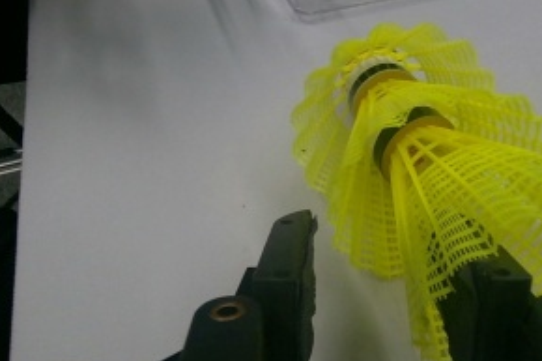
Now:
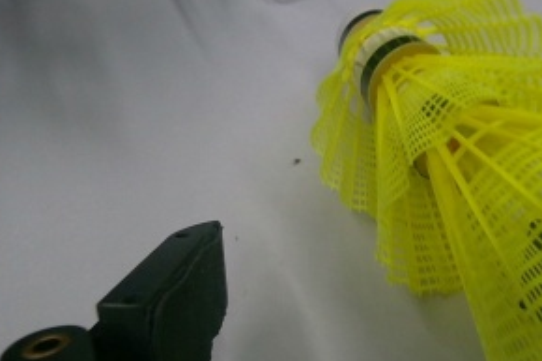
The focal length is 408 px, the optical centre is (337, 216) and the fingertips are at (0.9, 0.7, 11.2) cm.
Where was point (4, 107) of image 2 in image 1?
[60, 86]
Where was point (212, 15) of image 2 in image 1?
[245, 26]
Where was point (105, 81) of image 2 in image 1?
[146, 71]
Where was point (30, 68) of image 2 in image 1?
[85, 55]
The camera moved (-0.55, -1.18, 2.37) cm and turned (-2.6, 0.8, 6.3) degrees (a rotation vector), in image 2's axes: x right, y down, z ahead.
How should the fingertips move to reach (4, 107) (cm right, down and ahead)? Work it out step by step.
Same point in image 1: (60, 86)
Lens distortion: small
Corrected for the turn = (60, 86) rotated by (2.6, -0.8, -6.3) degrees = (34, 96)
Shift in x = 34 - 4 = 30 px
Pixels from centre = 34 - 337 = -303 px
Depth = (focal length * move right - pixels from centre * move ahead) / shift = (408 * (-0.55) - (-303) * 2.37) / 30 = (-224.4 - (-718.11)) / 30 = 493.71 / 30 = 16.5 cm
Right of the camera ~ -13.6 cm
Down from the camera ~ -4.5 cm
From the fingertips = (right, down, depth) - fingertips = (-13.6, -4.5, 16.5) - (0.9, 0.7, 11.2) = (-14.5, -5.2, 5.3) cm
Between the fingers? no
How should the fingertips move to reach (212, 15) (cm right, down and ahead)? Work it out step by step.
Same point in image 1: (245, 26)
Lens distortion: small
Corrected for the turn = (245, 26) rotated by (2.6, -0.8, -6.3) degrees = (215, 14)
Shift in x = 215 - 212 = 3 px, too small to triangulate
Depth ~ 19.4 cm
Right of the camera = (x - centre x) * depth / focal length = (212 - 337) * 19.4 / 408 = -5.9 cm
Down from the camera = (y - centre y) * depth / focal length = (15 - 216) * 19.4 / 408 = -9.6 cm
From the fingertips = (right, down, depth) - fingertips = (-5.9, -9.6, 19.4) - (0.9, 0.7, 11.2) = (-6.8, -10.3, 8.2) cm
Between the fingers? no
